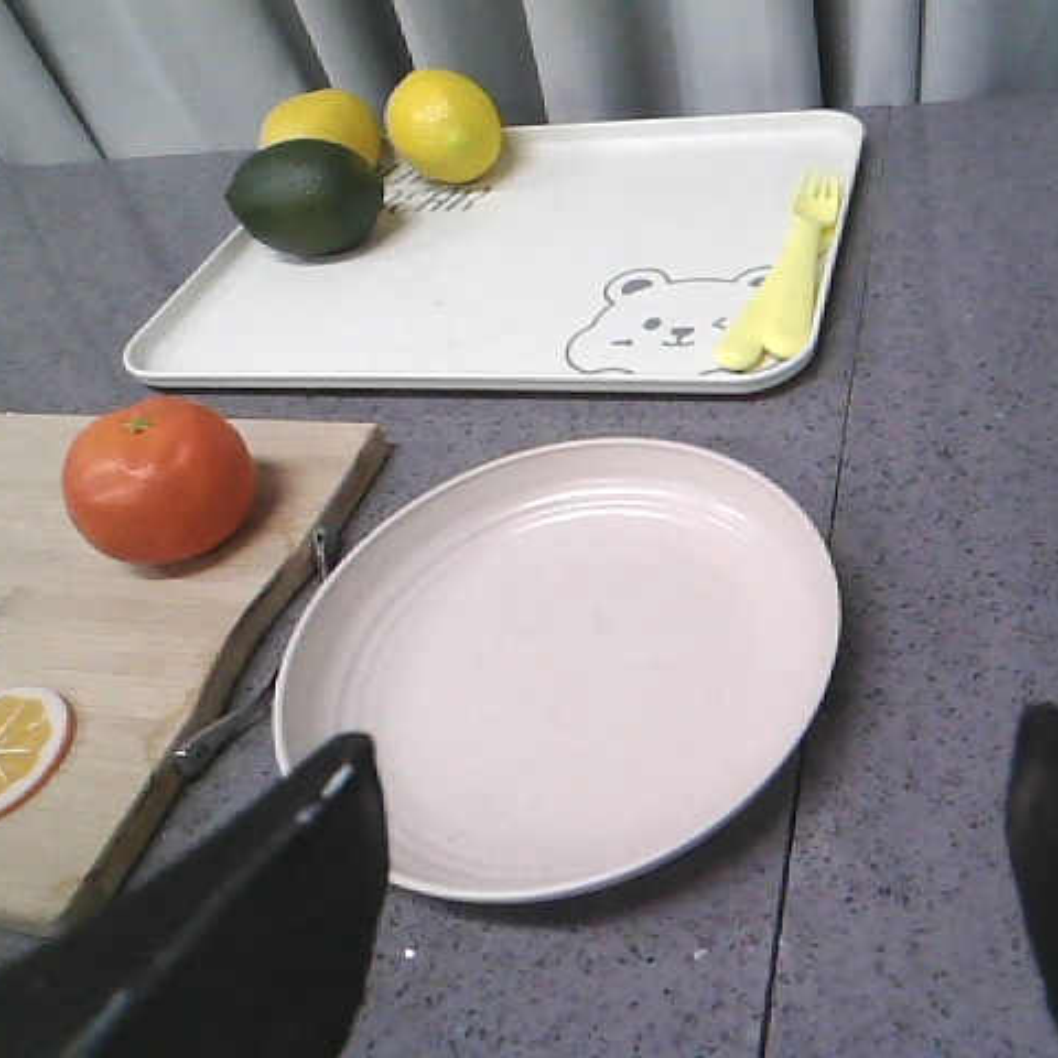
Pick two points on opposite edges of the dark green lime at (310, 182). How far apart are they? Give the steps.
Actual size ~ 6.6 cm
Edge pixels: (282, 249), (328, 142)
Size in the image = sqrt((328 - 282)**2 + (249 - 142)**2) = 116 px
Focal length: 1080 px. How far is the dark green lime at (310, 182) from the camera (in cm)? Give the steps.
Depth = focal length * actual size / size in the image = 1080 * 6.6 / 116 = 61.4 cm
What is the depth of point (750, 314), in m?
0.53
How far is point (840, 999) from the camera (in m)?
0.30
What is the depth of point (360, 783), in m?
0.10
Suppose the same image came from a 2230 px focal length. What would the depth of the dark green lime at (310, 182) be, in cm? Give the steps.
Depth = focal length * actual size / size in the image = 2230 * 6.6 / 116 = 126.9 cm
